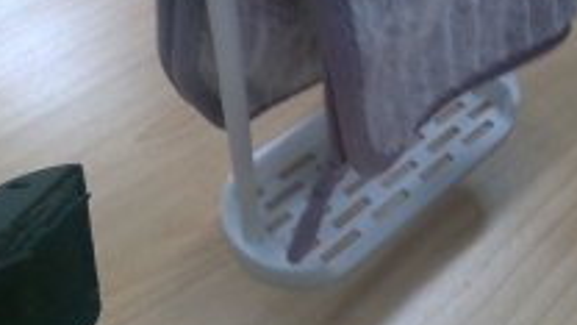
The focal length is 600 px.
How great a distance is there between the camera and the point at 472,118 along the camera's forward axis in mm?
302

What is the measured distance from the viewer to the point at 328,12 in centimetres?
15.4

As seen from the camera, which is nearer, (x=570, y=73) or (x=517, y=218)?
(x=517, y=218)

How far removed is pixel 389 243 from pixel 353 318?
1.55 inches

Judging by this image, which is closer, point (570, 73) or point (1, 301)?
point (1, 301)

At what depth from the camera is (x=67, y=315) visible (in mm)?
89

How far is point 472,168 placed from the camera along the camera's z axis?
0.285 m

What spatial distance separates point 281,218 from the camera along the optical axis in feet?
0.873

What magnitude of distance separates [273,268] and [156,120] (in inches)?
4.38

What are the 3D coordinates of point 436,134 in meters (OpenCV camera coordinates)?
(0.073, -0.013, 0.295)

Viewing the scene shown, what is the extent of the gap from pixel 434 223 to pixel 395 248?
0.074ft

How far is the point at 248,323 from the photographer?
23.8 cm

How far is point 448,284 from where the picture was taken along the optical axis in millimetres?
247

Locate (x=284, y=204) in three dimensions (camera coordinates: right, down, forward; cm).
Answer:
(-0.2, 1.9, 27.1)

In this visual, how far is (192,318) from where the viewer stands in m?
0.239

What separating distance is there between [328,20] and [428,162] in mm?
146
